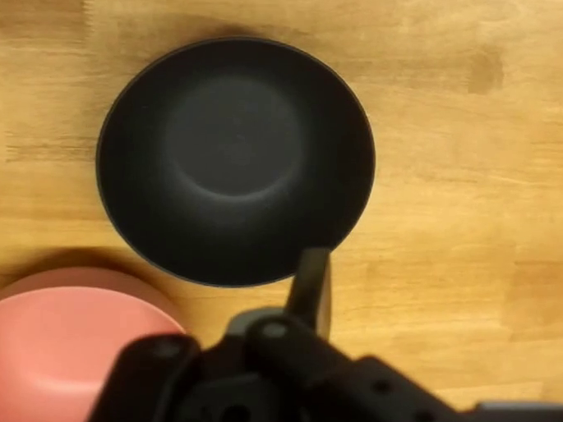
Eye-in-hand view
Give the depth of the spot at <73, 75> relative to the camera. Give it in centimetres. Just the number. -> 41.3
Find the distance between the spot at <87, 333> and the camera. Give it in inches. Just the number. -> 19.7
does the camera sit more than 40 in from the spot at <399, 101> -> no
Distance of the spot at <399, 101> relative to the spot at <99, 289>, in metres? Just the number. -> 0.247
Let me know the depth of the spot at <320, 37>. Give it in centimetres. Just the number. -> 41.9
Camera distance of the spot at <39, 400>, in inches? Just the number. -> 20.1
